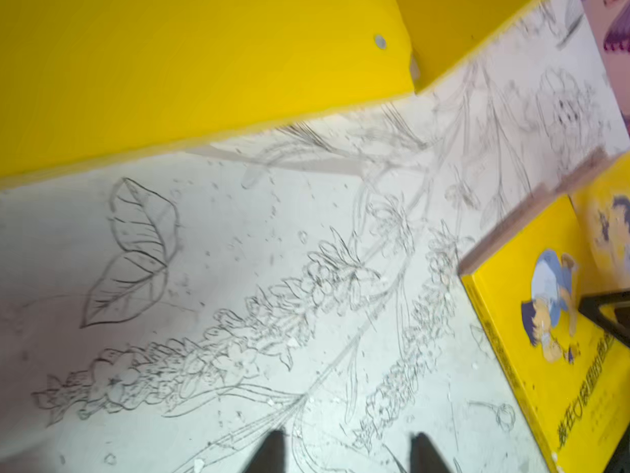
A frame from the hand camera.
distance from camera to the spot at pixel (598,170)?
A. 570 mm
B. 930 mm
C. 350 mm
C
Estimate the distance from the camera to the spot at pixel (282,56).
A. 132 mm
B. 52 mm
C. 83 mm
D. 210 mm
D
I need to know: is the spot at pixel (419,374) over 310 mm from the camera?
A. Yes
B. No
B
